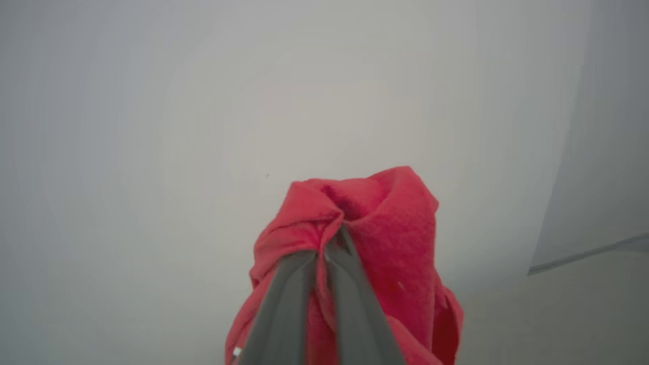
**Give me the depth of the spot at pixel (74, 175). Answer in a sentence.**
In this image, the depth of the spot at pixel (74, 175) is roughly 0.446 metres.

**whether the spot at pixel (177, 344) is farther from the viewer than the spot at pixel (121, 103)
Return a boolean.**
True

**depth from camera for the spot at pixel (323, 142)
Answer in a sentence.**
The picture puts the spot at pixel (323, 142) at a depth of 0.499 metres.

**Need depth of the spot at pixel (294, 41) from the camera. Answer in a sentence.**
The distance between the camera and the spot at pixel (294, 41) comes out to 0.420 metres.

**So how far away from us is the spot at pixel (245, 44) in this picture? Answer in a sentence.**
The z-distance from the camera to the spot at pixel (245, 44) is 0.410 metres.

